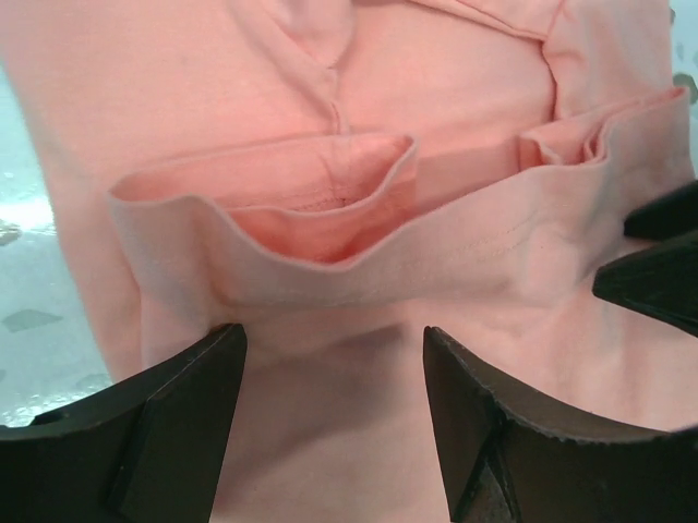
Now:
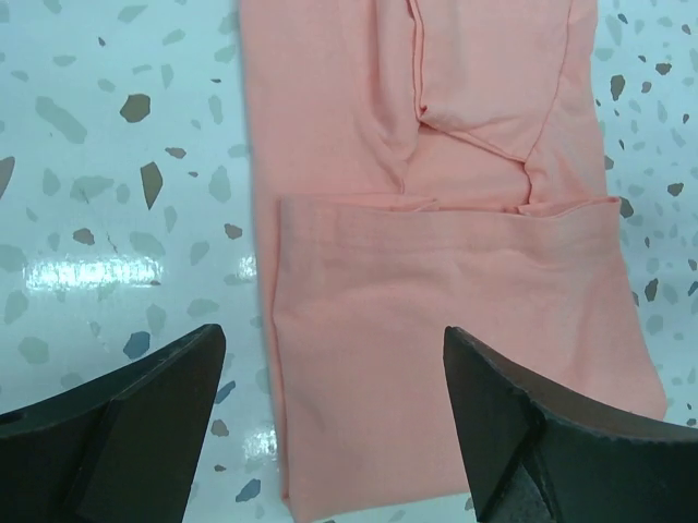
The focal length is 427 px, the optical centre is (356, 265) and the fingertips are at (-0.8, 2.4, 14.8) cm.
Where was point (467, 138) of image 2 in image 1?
[443, 6]
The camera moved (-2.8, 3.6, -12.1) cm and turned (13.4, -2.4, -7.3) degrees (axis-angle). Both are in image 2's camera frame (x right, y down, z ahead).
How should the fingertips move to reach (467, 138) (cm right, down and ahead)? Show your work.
Same point in image 1: (443, 6)
Lens distortion: small
Corrected for the turn = (443, 6) rotated by (-13.4, 2.4, 7.3) degrees = (476, 138)
Disparity in x = 476 - 467 = 9 px, too small to triangulate
Estimated depth ~ 30.2 cm
Right of the camera = (x - centre x) * depth / focal length = (467 - 356) * 30.2 / 427 = 7.9 cm
Down from the camera = (y - centre y) * depth / focal length = (138 - 265) * 30.2 / 427 = -9.0 cm
Offset = (right, down, depth) - fingertips = (7.9, -9.0, 30.2) - (-0.8, 2.4, 14.8) = (8.7, -11.4, 15.4) cm
Between the fingers? no
